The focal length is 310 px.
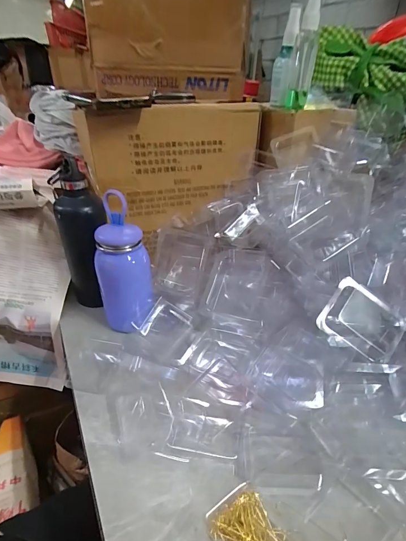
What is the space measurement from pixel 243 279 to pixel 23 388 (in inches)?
22.13

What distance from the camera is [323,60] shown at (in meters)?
0.598

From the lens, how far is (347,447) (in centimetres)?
30.6

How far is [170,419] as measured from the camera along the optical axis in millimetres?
328

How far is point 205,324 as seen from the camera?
420mm

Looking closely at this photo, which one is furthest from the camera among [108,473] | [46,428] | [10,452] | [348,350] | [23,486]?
[46,428]

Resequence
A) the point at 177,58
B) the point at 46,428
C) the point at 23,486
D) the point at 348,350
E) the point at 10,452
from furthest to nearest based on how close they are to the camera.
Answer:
the point at 177,58 → the point at 46,428 → the point at 10,452 → the point at 23,486 → the point at 348,350

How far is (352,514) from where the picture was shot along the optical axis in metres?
0.245

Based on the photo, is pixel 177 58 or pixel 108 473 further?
pixel 177 58

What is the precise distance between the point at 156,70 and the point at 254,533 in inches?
31.65

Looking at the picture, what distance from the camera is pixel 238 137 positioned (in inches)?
22.51

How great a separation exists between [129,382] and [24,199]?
11.84 inches

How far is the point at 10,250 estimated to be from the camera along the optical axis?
522 mm

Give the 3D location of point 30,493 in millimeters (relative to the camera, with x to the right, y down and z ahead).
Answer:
(-304, 396, 487)

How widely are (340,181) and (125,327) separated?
0.390 m

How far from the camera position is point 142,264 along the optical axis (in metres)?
0.447

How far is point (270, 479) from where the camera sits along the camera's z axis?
0.273 meters

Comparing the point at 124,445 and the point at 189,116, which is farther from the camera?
the point at 189,116

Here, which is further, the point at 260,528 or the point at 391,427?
the point at 391,427

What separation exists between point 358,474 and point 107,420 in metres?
0.274

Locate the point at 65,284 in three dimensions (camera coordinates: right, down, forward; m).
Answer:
(-0.227, 0.033, 0.527)

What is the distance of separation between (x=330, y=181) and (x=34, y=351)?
0.555 m

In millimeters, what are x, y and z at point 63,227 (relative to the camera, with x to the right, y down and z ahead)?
(-206, -53, 488)
